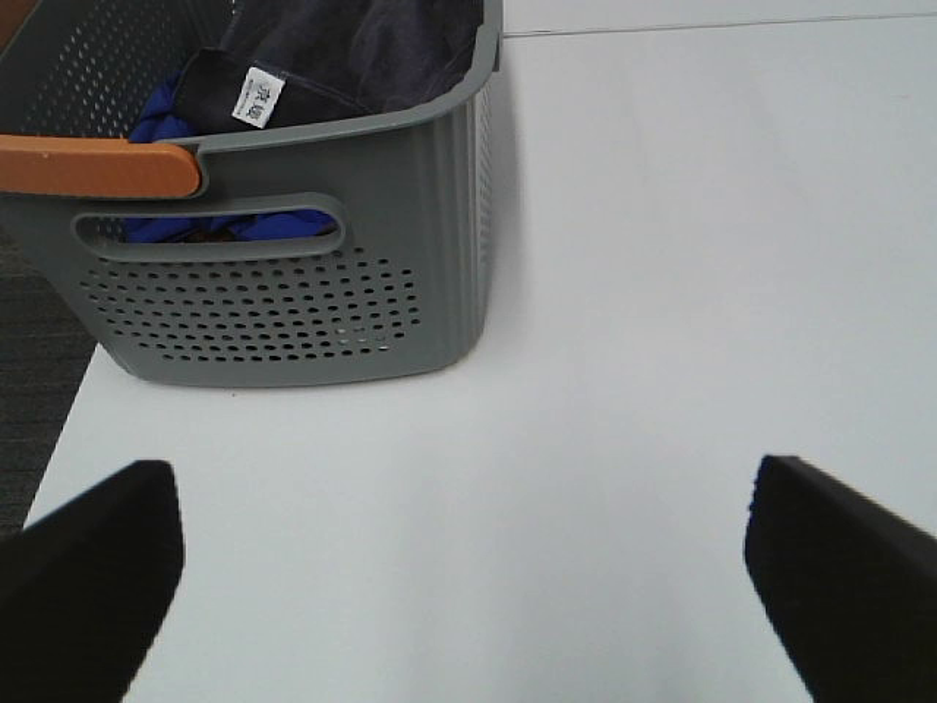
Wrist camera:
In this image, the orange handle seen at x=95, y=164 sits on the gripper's left.
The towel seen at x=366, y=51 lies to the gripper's left.
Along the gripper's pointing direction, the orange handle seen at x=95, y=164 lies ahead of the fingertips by 19.3 cm.
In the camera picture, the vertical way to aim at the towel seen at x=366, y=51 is up.
